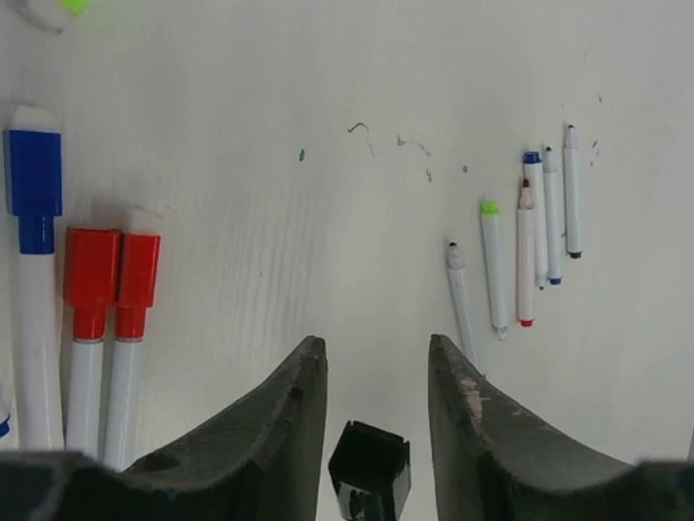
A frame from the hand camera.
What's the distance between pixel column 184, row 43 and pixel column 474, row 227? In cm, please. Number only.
17.1

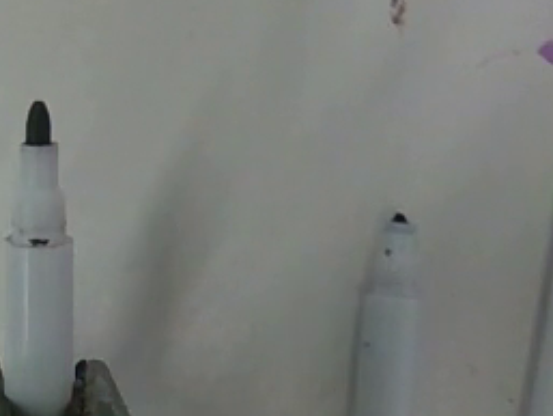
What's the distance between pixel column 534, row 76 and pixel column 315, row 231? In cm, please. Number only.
4.5

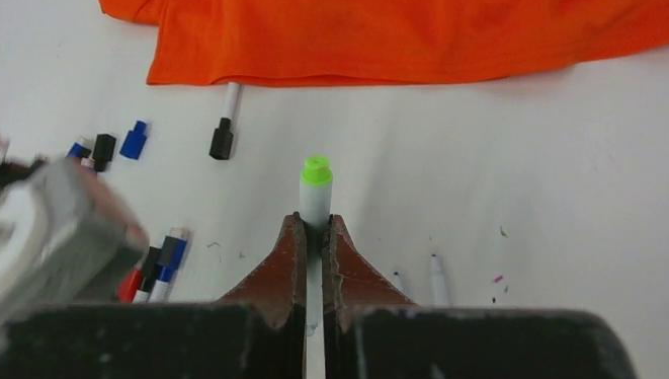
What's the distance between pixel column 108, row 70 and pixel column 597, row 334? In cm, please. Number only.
47.2

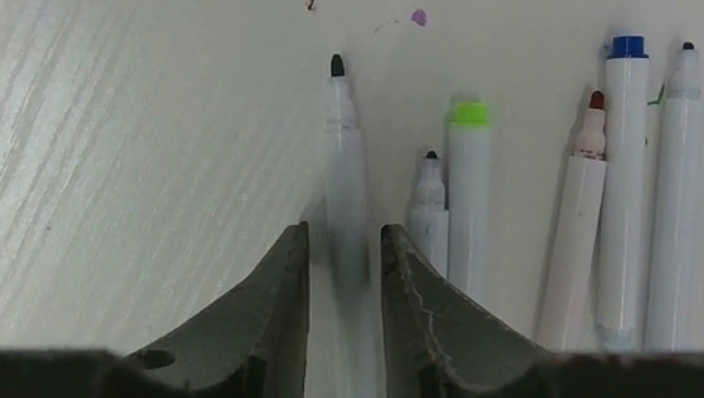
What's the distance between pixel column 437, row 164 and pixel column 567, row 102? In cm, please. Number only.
3.8

